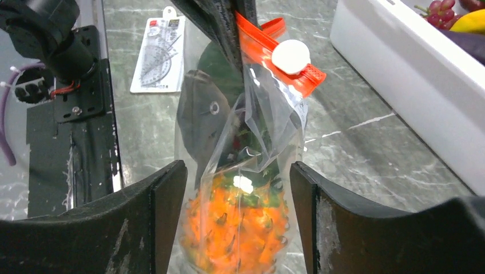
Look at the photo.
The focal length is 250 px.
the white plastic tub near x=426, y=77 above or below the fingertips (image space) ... Above
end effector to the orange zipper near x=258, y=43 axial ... 2.5 cm
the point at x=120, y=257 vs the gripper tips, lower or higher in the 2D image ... Lower
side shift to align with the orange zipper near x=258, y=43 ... 1.1 cm to the right
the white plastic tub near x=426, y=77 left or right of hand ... Right
